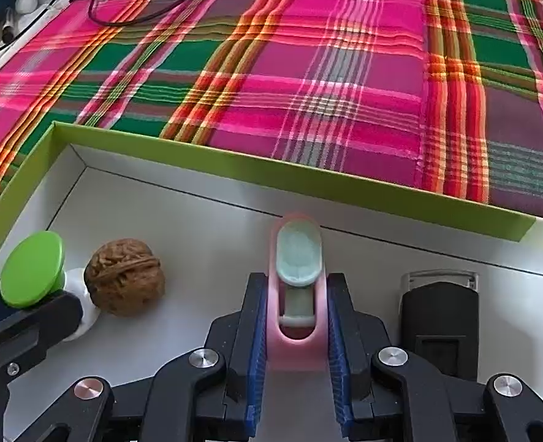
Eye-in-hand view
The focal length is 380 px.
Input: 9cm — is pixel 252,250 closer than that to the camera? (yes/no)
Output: no
